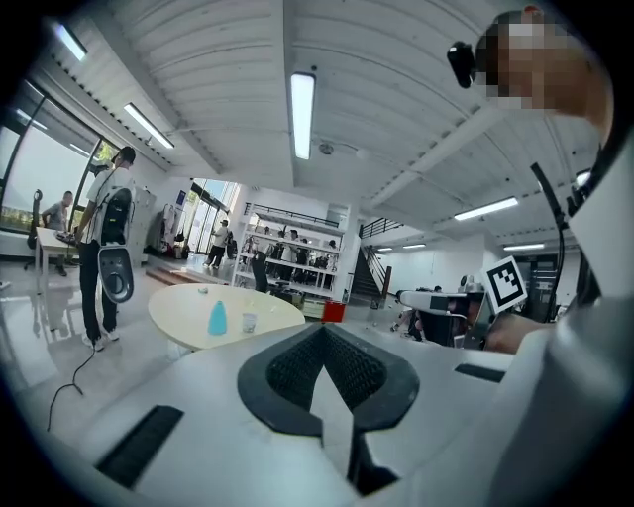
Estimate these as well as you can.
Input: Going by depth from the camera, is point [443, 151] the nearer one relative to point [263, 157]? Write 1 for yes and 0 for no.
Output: 1
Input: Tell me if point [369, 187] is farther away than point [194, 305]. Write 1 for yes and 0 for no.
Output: 1
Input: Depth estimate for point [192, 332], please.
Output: 0.47 m.
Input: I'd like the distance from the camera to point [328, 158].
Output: 2.31 m.
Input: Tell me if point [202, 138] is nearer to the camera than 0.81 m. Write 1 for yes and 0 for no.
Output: 0
